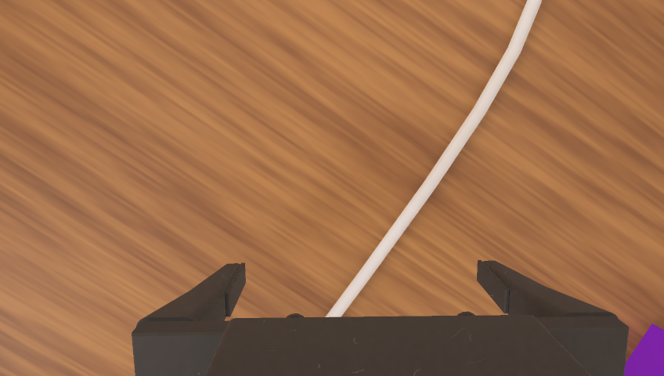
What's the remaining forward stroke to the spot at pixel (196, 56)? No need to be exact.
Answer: Approximately 16mm
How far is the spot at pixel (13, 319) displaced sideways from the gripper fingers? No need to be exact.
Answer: Left by 121mm
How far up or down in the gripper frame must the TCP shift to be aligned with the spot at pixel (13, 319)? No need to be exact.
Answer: Down by 22mm
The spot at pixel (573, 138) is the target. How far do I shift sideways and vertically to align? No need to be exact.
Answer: Right by 73mm and up by 41mm
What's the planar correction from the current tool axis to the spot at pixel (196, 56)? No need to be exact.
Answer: Left by 53mm and up by 68mm
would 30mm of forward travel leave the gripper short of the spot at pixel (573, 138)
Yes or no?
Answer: No
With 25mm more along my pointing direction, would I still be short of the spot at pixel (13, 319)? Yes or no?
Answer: No
